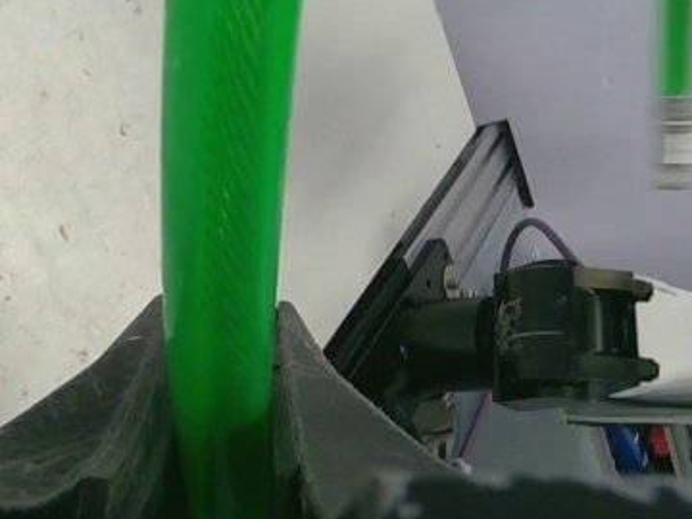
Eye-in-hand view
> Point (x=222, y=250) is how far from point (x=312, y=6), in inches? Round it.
~19 inches
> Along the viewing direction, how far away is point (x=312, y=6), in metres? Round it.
~0.53 metres
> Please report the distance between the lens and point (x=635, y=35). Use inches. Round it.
~28 inches
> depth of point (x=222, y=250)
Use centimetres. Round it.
~9 centimetres
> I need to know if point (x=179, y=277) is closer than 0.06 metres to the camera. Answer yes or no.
no
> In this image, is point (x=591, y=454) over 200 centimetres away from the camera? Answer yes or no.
no
